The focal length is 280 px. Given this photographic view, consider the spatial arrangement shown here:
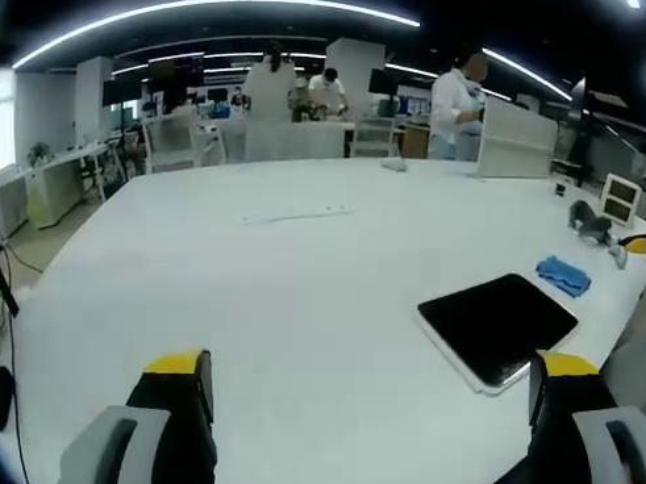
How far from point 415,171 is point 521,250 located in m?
0.675

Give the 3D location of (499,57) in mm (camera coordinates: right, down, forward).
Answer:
(3034, -3454, 3515)

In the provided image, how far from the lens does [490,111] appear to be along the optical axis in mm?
914

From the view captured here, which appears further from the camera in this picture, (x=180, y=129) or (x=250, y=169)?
(x=180, y=129)

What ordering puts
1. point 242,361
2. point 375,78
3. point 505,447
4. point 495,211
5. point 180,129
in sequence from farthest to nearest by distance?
point 375,78 → point 180,129 → point 495,211 → point 242,361 → point 505,447

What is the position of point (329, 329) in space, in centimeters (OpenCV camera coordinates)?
(0.6, 10.6, 32.9)

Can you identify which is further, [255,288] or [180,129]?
[180,129]

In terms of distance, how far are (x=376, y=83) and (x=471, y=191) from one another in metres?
3.268

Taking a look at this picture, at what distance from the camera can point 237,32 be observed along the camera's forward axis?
3959 mm

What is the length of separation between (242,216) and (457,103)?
1.446 metres

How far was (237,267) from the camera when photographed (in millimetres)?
454

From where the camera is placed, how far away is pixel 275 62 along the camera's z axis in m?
2.031

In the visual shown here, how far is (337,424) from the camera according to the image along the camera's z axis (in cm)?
21.6

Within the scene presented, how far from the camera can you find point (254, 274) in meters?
0.439

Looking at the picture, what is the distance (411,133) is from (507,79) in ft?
9.145

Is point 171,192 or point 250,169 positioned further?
point 250,169

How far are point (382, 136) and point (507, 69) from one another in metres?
3.797

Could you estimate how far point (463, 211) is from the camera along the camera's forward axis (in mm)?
699

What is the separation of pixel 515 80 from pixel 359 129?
14.134ft

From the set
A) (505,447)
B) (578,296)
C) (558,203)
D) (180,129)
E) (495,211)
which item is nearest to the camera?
(505,447)

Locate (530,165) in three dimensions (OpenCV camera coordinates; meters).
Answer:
(1.086, -0.424, 1.148)

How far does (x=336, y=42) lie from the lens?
178.01 inches

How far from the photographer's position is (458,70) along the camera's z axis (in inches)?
55.27
